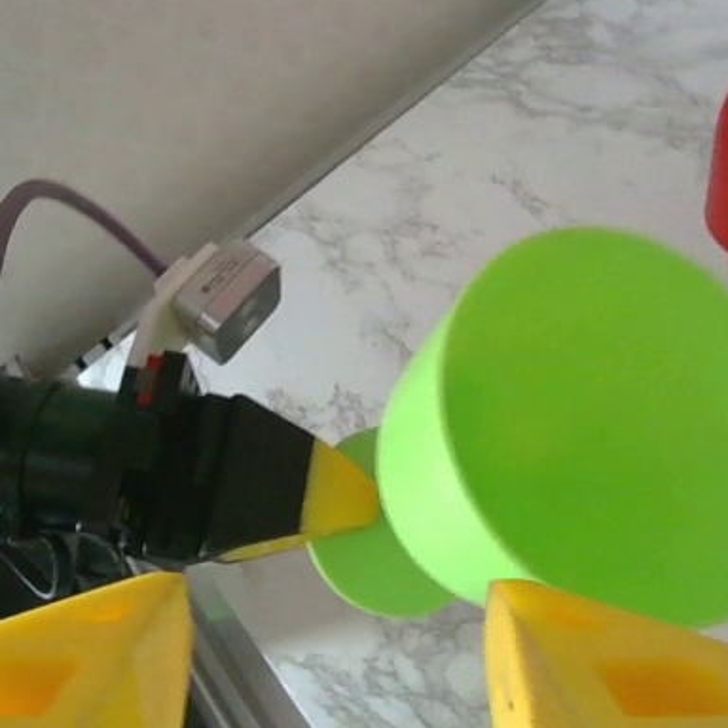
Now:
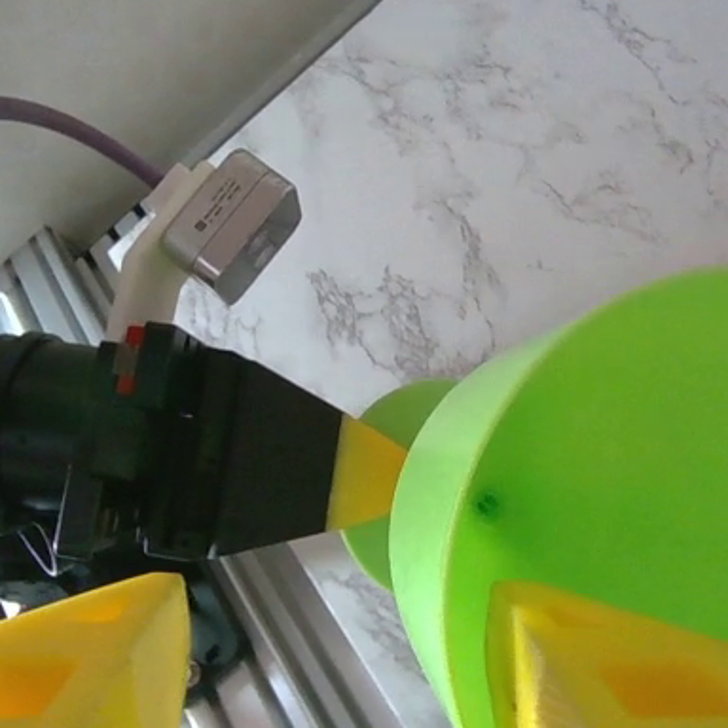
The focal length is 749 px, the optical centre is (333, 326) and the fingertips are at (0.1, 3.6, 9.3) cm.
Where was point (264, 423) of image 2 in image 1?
[250, 444]
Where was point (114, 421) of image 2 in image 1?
[133, 428]
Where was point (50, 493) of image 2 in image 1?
[62, 508]
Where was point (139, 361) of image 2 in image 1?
[156, 381]
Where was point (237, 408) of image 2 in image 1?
[228, 433]
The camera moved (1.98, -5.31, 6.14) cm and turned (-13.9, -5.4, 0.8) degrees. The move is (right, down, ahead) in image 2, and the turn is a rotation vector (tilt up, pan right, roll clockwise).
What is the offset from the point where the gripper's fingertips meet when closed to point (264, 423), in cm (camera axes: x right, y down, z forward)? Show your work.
In image 1: (250, 444)
Lens distortion: small
With the camera's turn undone = (250, 444) rotated by (13.9, 5.4, -0.8) degrees = (322, 262)
Shift in y = 262 - 423 = -161 px
Pixels from centre = 262 - 326 = -64 px
Depth = (focal length * move down - pixels from centre * move ahead) / shift = (749 * (-5.31) - (-64) * 6.14) / (-161) = (-3977.19 - (-392.96)) / (-161) = -3584.23 / (-161) = 22.3 cm
Right of the camera = (x - centre x) * depth / focal length = (264 - 333) * 22.3 / 749 = -2.1 cm
Down from the camera = (y - centre y) * depth / focal length = (423 - 326) * 22.3 / 749 = 2.9 cm
From the fingertips = (right, down, depth) - fingertips = (-2.1, 2.9, 22.3) - (0.1, 3.6, 9.3) = (-2.2, -0.7, 13.0) cm
Is that point where the fingertips would close? no
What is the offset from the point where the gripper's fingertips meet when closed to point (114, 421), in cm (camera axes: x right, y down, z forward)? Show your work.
In image 1: (133, 428)
Lens distortion: small
With the camera's turn undone = (133, 428) rotated by (13.9, 5.4, -0.8) degrees = (208, 247)
Shift in y = 247 - 421 = -174 px
Pixels from centre = 247 - 326 = -79 px
Depth = (focal length * move down - pixels from centre * move ahead) / shift = (749 * (-5.31) - (-79) * 6.14) / (-174) = (-3977.19 - (-485.06)) / (-174) = -3492.13 / (-174) = 20.1 cm
Right of the camera = (x - centre x) * depth / focal length = (114 - 333) * 20.1 / 749 = -5.9 cm
Down from the camera = (y - centre y) * depth / focal length = (421 - 326) * 20.1 / 749 = 2.5 cm
From the fingertips = (right, down, depth) - fingertips = (-5.9, 2.5, 20.1) - (0.1, 3.6, 9.3) = (-6.0, -1.1, 10.8) cm
Is that point where the fingertips would close? no
